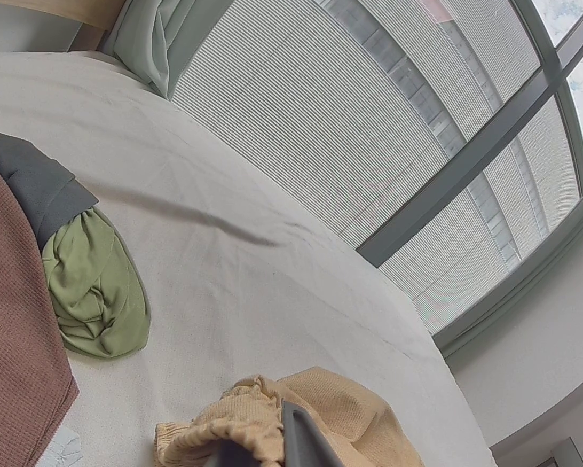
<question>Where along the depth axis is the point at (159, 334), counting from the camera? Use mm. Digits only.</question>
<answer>243</answer>
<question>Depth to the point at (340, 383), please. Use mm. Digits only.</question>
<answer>173</answer>
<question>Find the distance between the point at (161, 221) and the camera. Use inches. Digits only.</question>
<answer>14.8</answer>
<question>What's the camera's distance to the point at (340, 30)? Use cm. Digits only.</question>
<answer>101.3</answer>
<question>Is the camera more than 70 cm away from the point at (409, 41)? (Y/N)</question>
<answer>Y</answer>
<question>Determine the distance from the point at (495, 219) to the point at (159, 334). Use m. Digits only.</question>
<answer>1.913</answer>
